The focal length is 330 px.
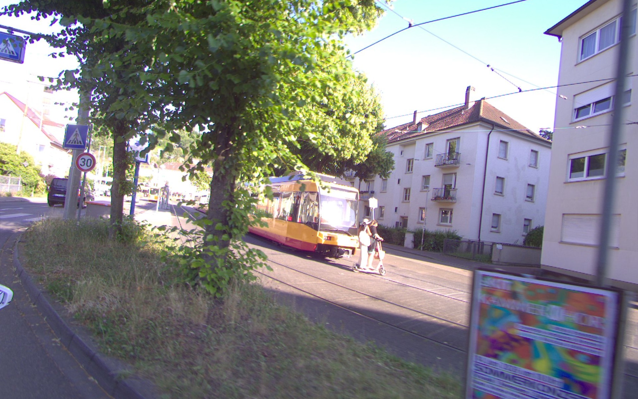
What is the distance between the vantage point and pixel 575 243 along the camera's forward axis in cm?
1609

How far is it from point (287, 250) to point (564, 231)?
1425 cm

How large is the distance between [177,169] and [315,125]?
7.65 feet

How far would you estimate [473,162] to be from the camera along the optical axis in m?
25.7

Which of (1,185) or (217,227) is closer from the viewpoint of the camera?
(217,227)

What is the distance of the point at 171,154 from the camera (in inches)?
165

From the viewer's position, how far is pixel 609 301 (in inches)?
482

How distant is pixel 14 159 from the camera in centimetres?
2934

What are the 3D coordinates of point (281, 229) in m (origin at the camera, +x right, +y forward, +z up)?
(-1.72, 14.62, -0.89)

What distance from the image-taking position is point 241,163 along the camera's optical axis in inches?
186

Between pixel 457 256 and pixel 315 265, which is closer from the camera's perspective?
pixel 315 265

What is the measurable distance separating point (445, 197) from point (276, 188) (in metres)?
16.7

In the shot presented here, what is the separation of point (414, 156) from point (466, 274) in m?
19.4

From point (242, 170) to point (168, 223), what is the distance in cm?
1762

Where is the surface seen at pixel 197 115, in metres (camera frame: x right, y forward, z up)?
(-1.46, 3.90, 1.06)

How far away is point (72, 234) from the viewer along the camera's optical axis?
804 cm

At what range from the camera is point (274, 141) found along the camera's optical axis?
522 centimetres

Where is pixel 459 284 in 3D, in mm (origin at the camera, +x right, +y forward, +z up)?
(4659, 11019, -2447)

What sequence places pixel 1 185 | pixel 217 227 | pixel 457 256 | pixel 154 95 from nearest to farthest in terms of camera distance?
pixel 154 95, pixel 217 227, pixel 457 256, pixel 1 185

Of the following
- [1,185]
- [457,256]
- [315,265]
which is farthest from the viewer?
[1,185]

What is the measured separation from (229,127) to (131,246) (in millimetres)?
5296

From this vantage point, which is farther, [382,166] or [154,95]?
[382,166]

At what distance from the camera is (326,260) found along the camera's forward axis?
510 inches
